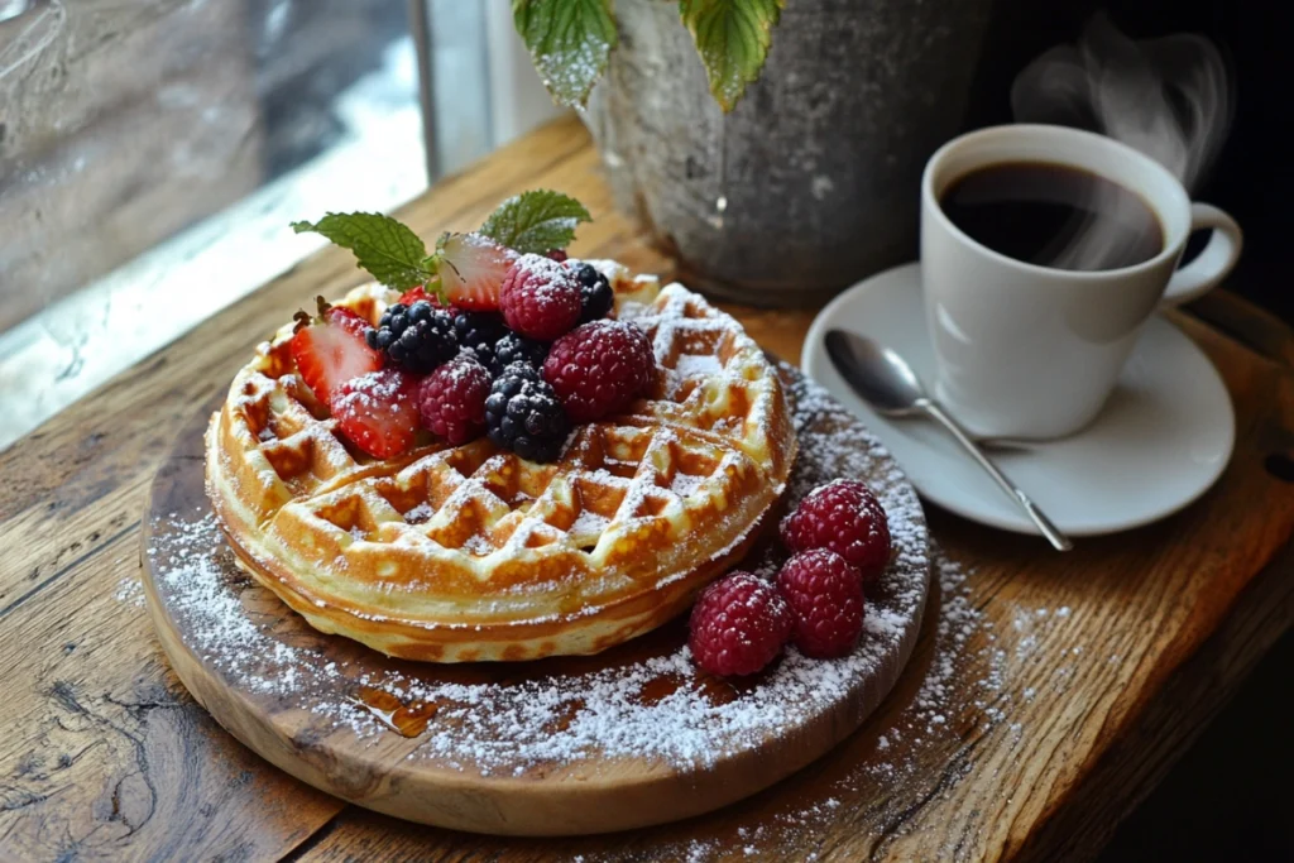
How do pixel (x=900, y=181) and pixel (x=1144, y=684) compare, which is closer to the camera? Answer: I'd say pixel (x=1144, y=684).
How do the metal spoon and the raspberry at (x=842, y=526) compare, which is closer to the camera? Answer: I'd say the raspberry.
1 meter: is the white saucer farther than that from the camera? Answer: No
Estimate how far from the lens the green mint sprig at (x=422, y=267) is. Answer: It's about 0.580 meters away.
